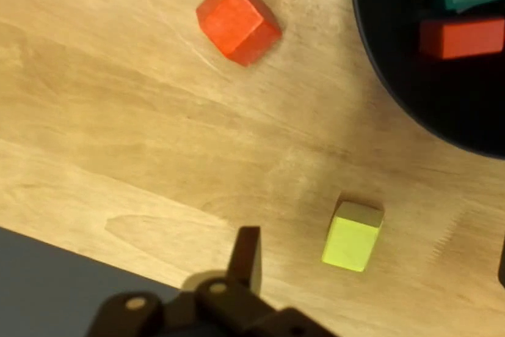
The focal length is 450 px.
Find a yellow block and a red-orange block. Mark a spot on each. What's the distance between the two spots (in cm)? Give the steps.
Yellow block: pixel (356, 224), depth ≈ 27.0 cm
Red-orange block: pixel (459, 37), depth ≈ 21.6 cm
Difference in the image plane ≈ 10.2 cm
Depth difference = 27.0 - 21.6 = 5.4 cm
Total distance = sqrt(difference in the image plane^2 + depth difference^2) = sqrt(10.2^2 + 5.4^2) = 11.5 cm
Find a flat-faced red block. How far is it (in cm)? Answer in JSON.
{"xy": [239, 25], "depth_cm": 22.4}
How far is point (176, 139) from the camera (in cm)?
28.9
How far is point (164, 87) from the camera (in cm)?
27.6
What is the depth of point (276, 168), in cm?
29.2
